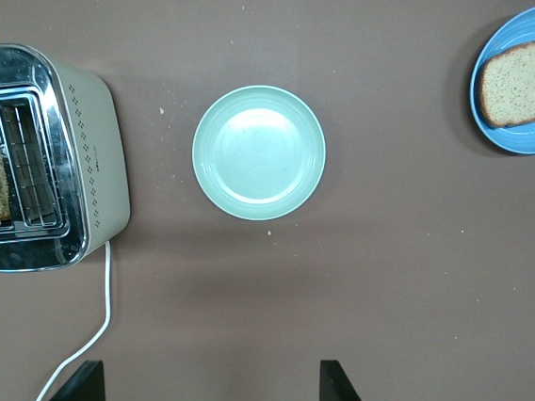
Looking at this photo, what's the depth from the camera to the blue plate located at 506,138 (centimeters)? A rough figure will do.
54
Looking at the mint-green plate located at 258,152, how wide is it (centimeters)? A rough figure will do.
20
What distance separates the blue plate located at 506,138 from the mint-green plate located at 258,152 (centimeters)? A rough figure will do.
37
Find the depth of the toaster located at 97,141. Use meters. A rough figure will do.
0.47
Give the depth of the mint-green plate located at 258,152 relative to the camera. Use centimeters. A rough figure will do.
56
